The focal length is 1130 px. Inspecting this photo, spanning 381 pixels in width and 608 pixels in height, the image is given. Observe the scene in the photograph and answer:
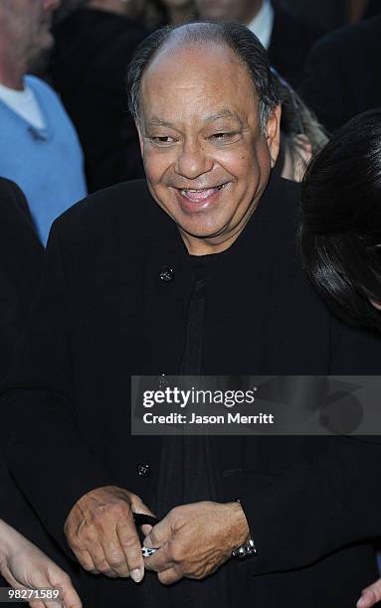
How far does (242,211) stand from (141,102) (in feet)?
1.04

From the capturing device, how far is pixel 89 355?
2.50 meters

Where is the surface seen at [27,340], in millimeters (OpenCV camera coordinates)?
(-366, 81, 2539)

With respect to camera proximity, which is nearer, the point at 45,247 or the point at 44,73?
the point at 45,247

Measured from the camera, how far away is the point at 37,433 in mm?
2453

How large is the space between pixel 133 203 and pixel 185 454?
60 centimetres

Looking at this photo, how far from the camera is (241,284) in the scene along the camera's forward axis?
8.10 ft

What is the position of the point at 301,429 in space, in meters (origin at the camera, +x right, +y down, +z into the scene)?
(0.24, 0.27, 2.42)

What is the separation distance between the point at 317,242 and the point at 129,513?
2.20 feet

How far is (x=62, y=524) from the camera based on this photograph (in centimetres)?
238

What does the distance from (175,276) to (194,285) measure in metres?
0.05

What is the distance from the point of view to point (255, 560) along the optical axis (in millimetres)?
2328

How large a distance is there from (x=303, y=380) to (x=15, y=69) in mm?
1973

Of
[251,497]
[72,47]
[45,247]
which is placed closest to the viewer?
[251,497]

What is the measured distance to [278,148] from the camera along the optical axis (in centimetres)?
253

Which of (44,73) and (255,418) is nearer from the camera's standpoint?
(255,418)

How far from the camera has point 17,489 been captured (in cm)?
263

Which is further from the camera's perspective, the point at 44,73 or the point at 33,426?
the point at 44,73

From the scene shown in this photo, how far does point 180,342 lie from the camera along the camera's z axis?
2443 millimetres

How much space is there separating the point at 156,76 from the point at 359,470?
92 cm

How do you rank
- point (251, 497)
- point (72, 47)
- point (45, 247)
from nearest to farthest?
point (251, 497)
point (45, 247)
point (72, 47)

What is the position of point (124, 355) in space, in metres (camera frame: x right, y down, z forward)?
(-0.14, 0.11, 2.48)

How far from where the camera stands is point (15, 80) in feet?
12.8
